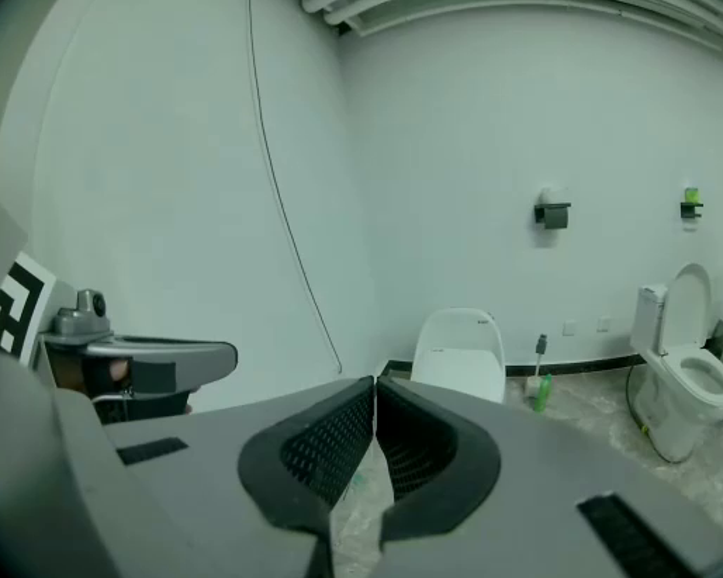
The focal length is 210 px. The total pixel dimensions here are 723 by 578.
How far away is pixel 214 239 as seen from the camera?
555 millimetres

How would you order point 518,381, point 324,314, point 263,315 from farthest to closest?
point 518,381
point 324,314
point 263,315

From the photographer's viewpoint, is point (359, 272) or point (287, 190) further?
point (359, 272)

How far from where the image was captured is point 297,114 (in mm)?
817

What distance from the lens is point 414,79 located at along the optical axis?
97.1 centimetres

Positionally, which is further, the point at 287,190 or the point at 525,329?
the point at 525,329

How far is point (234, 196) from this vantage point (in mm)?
603

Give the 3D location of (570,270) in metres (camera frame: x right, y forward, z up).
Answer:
(1.244, 0.934, 0.093)

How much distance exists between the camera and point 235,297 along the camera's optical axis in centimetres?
61.9

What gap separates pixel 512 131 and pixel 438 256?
0.89 metres

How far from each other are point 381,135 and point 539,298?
1.45m

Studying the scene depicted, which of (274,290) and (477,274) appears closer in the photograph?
(274,290)

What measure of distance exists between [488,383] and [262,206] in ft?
3.63

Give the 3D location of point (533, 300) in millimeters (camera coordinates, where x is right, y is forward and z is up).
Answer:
(1066, 1087, -83)

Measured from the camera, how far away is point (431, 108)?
3.293 ft

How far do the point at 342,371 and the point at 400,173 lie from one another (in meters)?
1.23

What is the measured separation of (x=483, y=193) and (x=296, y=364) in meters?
1.31

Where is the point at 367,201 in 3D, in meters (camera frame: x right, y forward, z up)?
(0.038, 1.368, 0.590)

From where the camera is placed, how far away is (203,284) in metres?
0.53

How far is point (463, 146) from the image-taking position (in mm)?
1008

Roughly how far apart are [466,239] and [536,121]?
0.84m

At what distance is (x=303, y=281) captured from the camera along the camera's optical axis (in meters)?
0.89

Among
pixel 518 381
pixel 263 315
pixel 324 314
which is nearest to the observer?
pixel 263 315
